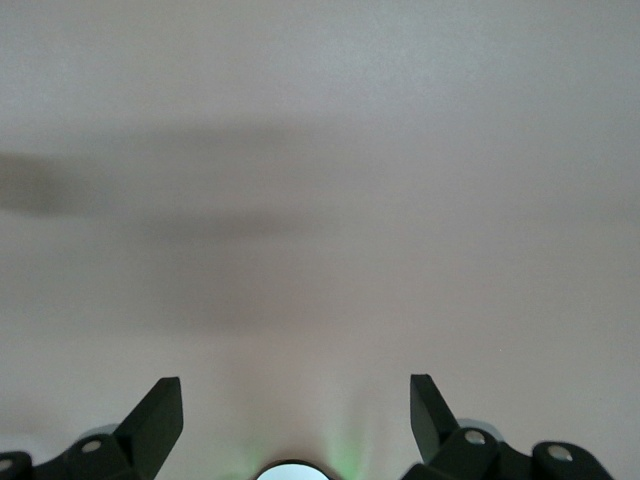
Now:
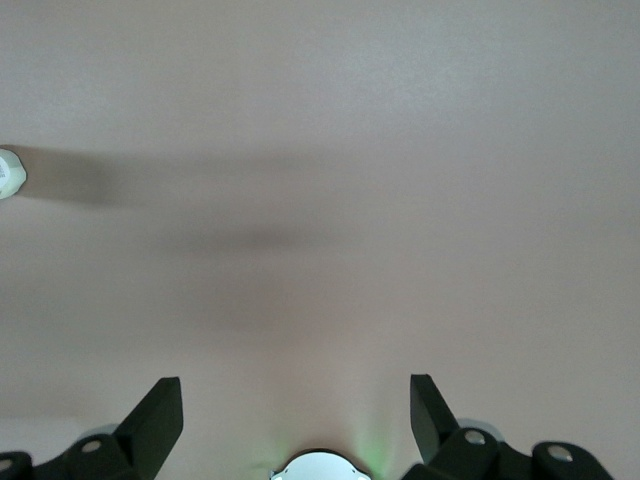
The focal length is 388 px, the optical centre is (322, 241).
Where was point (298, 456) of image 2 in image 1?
[269, 468]
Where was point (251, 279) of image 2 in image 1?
[217, 290]
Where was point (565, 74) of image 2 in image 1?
[549, 79]
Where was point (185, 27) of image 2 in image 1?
[137, 17]
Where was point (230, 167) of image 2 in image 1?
[192, 172]
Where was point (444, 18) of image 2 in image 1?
[423, 15]
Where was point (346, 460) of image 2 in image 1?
[319, 471]
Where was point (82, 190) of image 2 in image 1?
[28, 195]
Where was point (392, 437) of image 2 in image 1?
[366, 446]
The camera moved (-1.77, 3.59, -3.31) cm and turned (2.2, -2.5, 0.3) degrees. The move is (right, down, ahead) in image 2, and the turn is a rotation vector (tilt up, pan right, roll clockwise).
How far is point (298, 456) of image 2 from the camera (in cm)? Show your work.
In image 1: (269, 468)
Lens distortion: small
Without the rotation = (269, 468) rotated by (-2.2, 2.5, -0.3) degrees = (286, 487)
Parallax in y = 487 - 456 = 31 px
Pixels from centre = 487 - 241 = 246 px
Depth = (focal length * move down - pixels from centre * move ahead) / parallax = (388 * 3.59 - 246 * (-3.31)) / 31 = (1392.92 - (-814.26)) / 31 = 2207.18 / 31 = 71.2 cm
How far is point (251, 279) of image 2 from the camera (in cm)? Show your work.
In image 1: (217, 290)
Lens distortion: small
Without the rotation = (217, 290) rotated by (-2.2, 2.5, -0.3) degrees = (235, 305)
Parallax in y = 305 - 279 = 26 px
Pixels from centre = 305 - 241 = 64 px
Depth = (focal length * move down - pixels from centre * move ahead) / parallax = (388 * 3.59 - 64 * (-3.31)) / 26 = (1392.92 - (-211.84)) / 26 = 1604.76 / 26 = 61.7 cm
